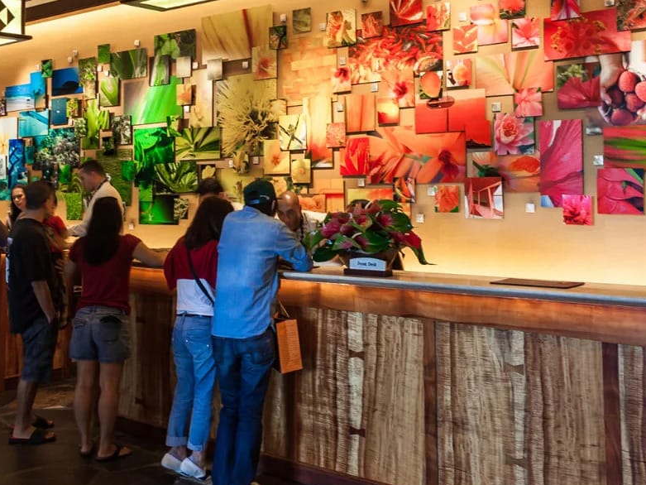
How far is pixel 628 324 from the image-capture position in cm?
338

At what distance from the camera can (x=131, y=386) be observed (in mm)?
5506

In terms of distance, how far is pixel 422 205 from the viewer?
635 cm

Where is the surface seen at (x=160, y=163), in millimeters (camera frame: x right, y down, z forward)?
(-1708, -839, 8393)

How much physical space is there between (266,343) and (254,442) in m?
0.53

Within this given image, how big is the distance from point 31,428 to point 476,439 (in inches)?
118

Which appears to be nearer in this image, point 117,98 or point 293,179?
point 293,179

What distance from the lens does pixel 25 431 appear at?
5.30 meters

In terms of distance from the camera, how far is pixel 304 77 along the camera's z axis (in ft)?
23.2

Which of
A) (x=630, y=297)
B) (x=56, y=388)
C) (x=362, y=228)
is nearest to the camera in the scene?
(x=630, y=297)

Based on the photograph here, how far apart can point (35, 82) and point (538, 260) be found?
265 inches

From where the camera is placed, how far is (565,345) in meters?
3.57

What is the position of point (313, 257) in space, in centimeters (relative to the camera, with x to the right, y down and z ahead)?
(-5, 8, 456)

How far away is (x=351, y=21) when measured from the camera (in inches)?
262

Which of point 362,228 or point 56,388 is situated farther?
point 56,388

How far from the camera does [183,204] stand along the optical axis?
8298 mm

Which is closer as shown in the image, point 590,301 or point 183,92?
point 590,301

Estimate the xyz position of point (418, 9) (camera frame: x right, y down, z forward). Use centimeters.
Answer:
(76, -186, 624)

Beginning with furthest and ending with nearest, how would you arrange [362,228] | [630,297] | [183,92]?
[183,92] > [362,228] > [630,297]

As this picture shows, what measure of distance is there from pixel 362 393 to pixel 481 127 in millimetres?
2539

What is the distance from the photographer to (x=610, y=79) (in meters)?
5.30

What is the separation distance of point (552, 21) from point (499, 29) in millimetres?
432

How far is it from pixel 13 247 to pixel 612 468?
11.8 ft
